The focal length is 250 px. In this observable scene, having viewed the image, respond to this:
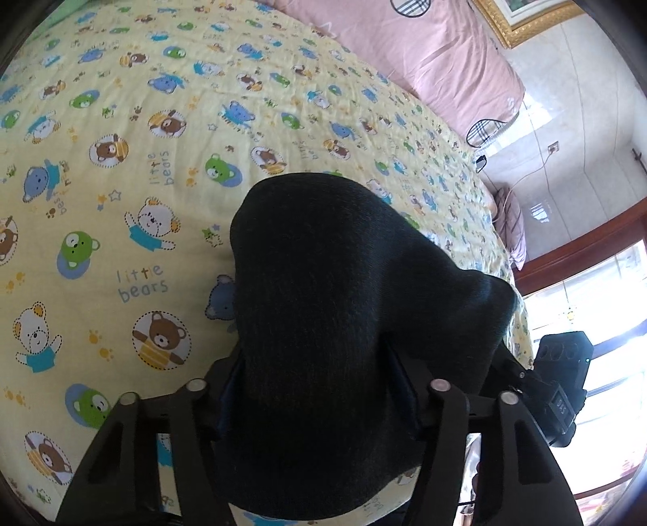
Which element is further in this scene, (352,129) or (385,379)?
(352,129)

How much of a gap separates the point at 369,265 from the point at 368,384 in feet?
0.153

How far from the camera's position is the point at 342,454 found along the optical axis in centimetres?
7.4

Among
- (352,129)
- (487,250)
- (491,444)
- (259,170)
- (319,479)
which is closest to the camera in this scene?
(491,444)

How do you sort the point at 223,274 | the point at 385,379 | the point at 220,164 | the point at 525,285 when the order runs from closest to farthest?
1. the point at 385,379
2. the point at 223,274
3. the point at 220,164
4. the point at 525,285

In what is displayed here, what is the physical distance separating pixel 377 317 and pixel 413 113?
1.707 feet

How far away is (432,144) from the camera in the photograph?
430 mm

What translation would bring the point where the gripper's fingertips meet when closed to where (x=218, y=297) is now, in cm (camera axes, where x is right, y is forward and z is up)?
(-5.5, 0.1, 2.0)

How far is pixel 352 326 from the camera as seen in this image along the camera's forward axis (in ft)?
0.287

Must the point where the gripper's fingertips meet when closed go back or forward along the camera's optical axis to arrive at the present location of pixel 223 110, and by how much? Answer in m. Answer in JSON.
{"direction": "forward", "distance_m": 0.042}

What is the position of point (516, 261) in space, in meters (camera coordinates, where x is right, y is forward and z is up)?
(1.267, 1.208, 0.069)

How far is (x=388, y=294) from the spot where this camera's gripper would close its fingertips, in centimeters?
4.7

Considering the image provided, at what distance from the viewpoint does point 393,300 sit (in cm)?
10.9

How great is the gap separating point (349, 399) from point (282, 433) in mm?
27

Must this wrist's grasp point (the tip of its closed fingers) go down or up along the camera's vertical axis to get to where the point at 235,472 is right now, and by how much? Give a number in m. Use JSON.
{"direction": "down", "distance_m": 0.045}

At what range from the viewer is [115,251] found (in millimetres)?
101

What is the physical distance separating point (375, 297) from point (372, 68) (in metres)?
0.509

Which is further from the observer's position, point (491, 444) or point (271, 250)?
point (271, 250)

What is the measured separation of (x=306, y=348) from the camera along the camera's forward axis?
0.269 feet

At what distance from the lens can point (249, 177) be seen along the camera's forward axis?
0.172m

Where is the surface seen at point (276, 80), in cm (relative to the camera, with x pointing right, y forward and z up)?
(-4.8, 22.4, 22.3)

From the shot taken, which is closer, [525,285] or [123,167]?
[123,167]

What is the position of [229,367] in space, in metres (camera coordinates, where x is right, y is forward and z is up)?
(-0.033, 0.083, -0.035)

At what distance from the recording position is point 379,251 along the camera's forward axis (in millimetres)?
104

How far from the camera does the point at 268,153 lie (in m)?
0.192

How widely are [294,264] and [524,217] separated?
1908 millimetres

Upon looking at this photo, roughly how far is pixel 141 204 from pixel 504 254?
2.361 feet
